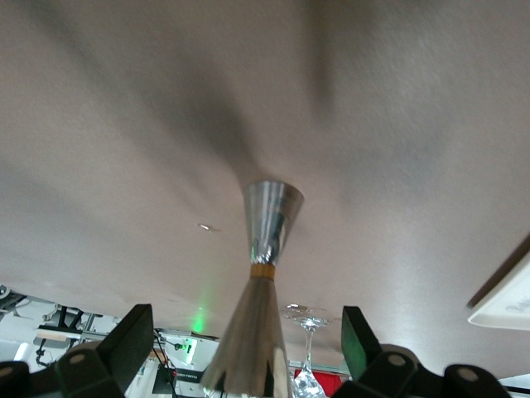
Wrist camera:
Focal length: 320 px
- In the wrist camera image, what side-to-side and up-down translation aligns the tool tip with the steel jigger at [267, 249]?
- right: 10 millimetres and up: 33 millimetres
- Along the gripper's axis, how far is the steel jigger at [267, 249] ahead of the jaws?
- approx. 27 millimetres
